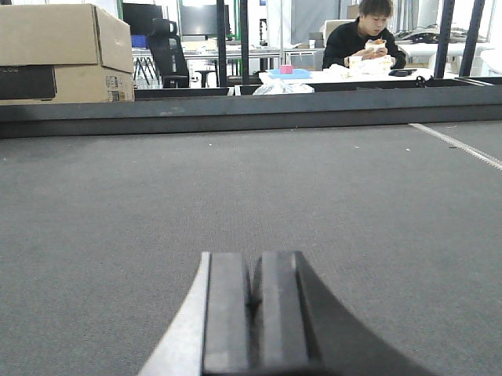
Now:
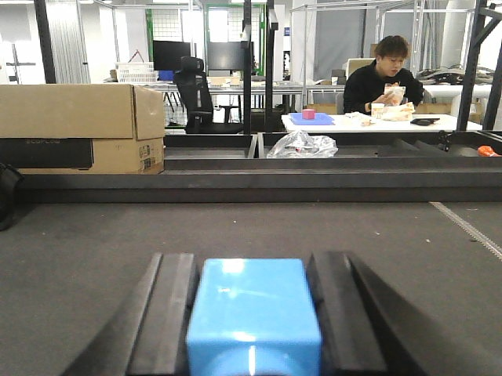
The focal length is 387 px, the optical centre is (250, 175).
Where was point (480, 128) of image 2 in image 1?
[456, 76]
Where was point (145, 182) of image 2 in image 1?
[114, 110]
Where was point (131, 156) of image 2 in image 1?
[97, 84]
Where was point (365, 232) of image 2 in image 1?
[345, 146]
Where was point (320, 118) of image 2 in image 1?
[298, 73]
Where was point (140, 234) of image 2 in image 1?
[110, 157]
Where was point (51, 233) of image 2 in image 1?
[13, 159]
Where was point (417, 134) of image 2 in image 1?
[395, 82]
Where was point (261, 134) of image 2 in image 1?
[238, 86]
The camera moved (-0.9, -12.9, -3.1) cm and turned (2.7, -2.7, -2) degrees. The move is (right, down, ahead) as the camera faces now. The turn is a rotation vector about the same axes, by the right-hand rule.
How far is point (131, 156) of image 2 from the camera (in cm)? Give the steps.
Same point in image 1: (97, 84)
Lens distortion: small
Without the rotation = (97, 84) rotated by (-2.7, 2.7, 2) degrees = (122, 100)
Disparity in y = 100 − 156 = -56 px
Pixels from centre = 100 − 175 = -75 px
Depth = (focal length × move down − pixels from centre × move ahead) / disparity = (387 × (-12.9) − (-75) × (-3.1)) / (-56) = (-4992.3 − 232.5) / (-56) = -5224.8 / (-56) = 93.3 cm
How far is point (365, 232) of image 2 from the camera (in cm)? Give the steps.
Same point in image 1: (345, 146)
Lens distortion: small
Without the rotation = (345, 146) rotated by (-2.7, 2.7, 2) degrees = (365, 168)
Disparity in y = 168 − 232 = -64 px
Pixels from centre = 168 − 175 = -7 px
Depth = (focal length × move down − pixels from centre × move ahead) / disparity = (387 × (-12.9) − (-7) × (-3.1)) / (-64) = (-4992.3 − 21.7) / (-64) = -5014 / (-64) = 78.3 cm
